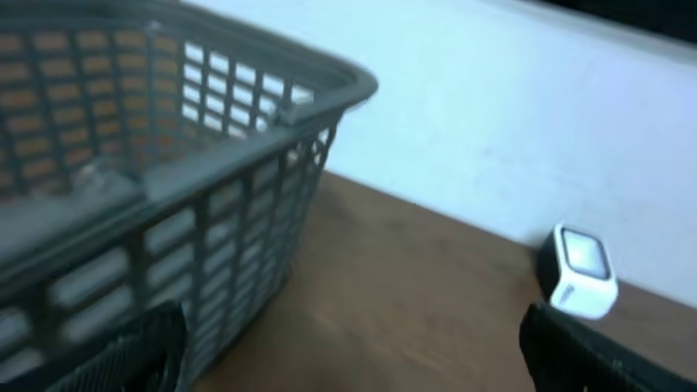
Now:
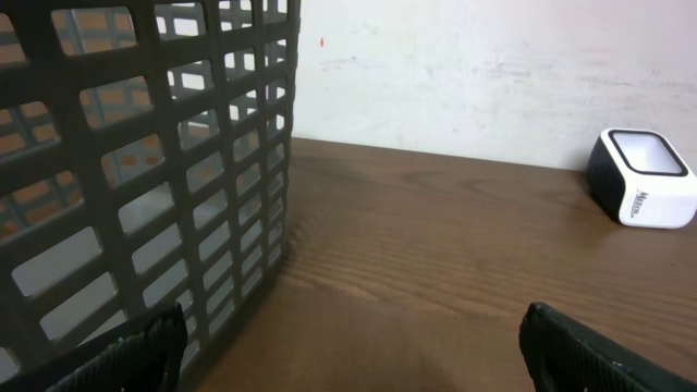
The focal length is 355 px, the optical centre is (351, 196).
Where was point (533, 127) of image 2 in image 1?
[504, 204]
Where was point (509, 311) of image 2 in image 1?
[443, 367]
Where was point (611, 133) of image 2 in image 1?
[562, 229]
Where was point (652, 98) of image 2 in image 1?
[603, 206]
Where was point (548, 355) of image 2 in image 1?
on the gripper
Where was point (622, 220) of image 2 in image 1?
[552, 304]
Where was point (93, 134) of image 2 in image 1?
[206, 247]
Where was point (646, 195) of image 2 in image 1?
[573, 289]
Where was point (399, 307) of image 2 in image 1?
[360, 345]
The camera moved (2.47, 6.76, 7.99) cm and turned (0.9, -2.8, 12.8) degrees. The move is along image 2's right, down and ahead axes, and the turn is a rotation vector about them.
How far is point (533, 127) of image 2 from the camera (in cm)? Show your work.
In image 1: (504, 204)
Lens distortion: small
With the camera's turn undone = (504, 204) rotated by (-0.9, 2.8, -12.8) degrees = (523, 173)
Disparity in y = 173 - 127 = 46 px
Pixels from centre = 173 - 196 = -23 px
Depth = (focal length × move down - pixels from centre × move ahead) / disparity = (355 × 6.76 - (-23) × 7.99) / 46 = (2399.8 - (-183.77)) / 46 = 2583.57 / 46 = 56.2 cm
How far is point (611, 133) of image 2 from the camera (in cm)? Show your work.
In image 1: (562, 229)
Lens distortion: small
With the camera's turn undone = (562, 229) rotated by (-0.9, 2.8, -12.8) degrees = (589, 185)
Disparity in y = 185 - 133 = 52 px
Pixels from centre = 185 - 196 = -11 px
Depth = (focal length × move down - pixels from centre × move ahead) / disparity = (355 × 6.76 - (-11) × 7.99) / 52 = (2399.8 - (-87.89)) / 52 = 2487.69 / 52 = 47.8 cm
